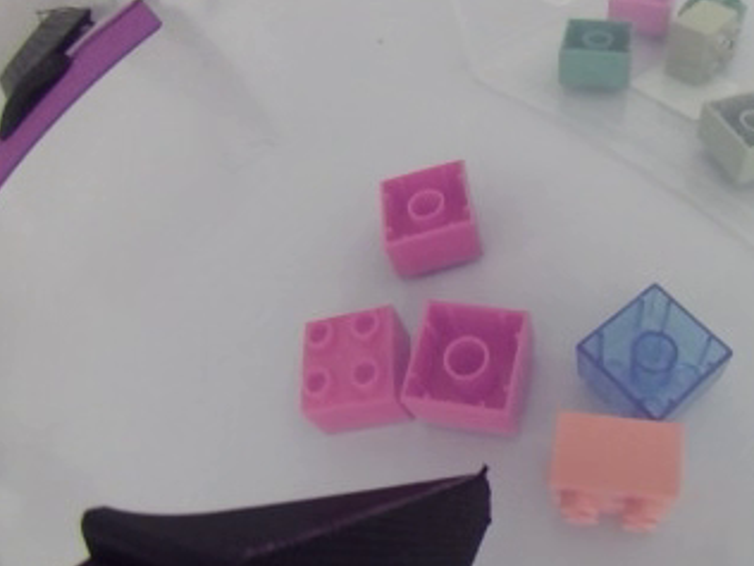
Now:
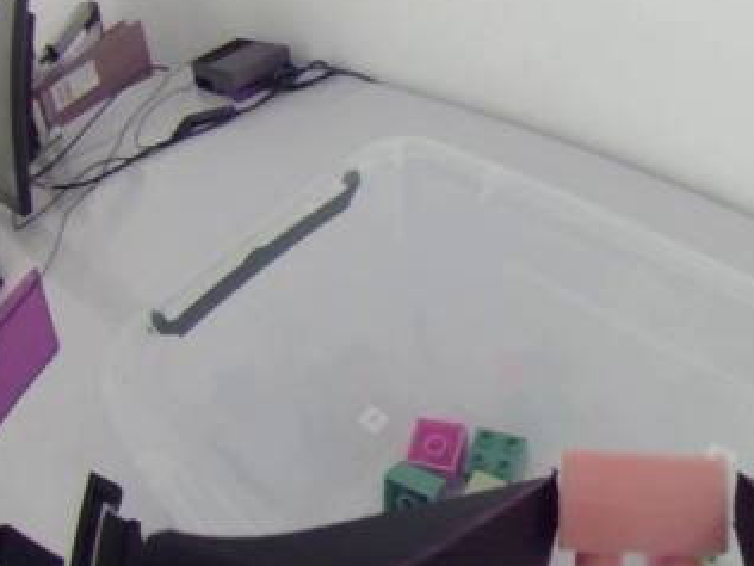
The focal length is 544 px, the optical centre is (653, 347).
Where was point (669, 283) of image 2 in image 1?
out of view
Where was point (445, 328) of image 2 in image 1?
out of view
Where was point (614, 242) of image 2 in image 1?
out of view
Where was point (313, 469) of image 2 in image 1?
[482, 26]
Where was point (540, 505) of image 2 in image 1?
on the gripper
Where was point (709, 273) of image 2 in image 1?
out of view
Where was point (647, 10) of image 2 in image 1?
out of view
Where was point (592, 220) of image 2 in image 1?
out of view
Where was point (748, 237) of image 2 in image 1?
out of view
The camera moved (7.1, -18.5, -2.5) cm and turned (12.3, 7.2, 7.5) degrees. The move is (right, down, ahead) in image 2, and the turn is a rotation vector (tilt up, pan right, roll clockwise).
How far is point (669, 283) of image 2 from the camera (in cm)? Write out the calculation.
Match in image 1: out of view, so can't triangulate
Estimated depth ≈ 20.7 cm
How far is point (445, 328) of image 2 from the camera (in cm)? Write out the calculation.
Match in image 1: out of view, so can't triangulate
Estimated depth ≈ 29.2 cm
